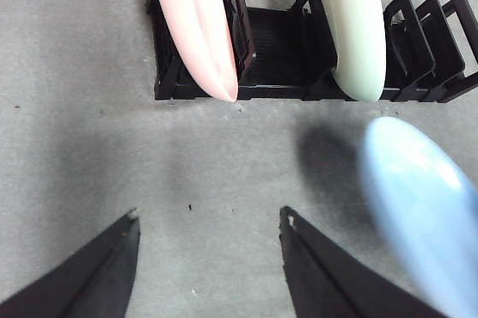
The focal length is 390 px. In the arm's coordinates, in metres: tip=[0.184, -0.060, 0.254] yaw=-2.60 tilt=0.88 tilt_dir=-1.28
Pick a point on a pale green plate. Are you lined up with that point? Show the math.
Pale green plate: at (348, 6)
Where the gripper would land if lowered straight down: (129, 291)
Gap right in the picture ≈ 0.140 m
Gap up in the picture ≈ 0.203 m
Picture right, in the arm's axes = (cos(yaw), sin(yaw)) = (cos(-2.60), sin(-2.60)) = (-0.857, -0.516)
Picture up, in the arm's axes = (-sin(yaw), cos(yaw)) = (0.516, -0.857)
Move = gap right × picture right + gap up × picture up = 0.140 × (-0.857, -0.516) + 0.203 × (0.516, -0.857) = (-0.015, -0.246) m
Goal = tip + move = (0.184, -0.060) + (-0.015, -0.246) = (0.169, -0.306) m
Distance to move = √((-0.015)² + (-0.246)²) = 0.246 m
Lined up (within 0.02 m)? 0.246 ≥ 0.02, so no
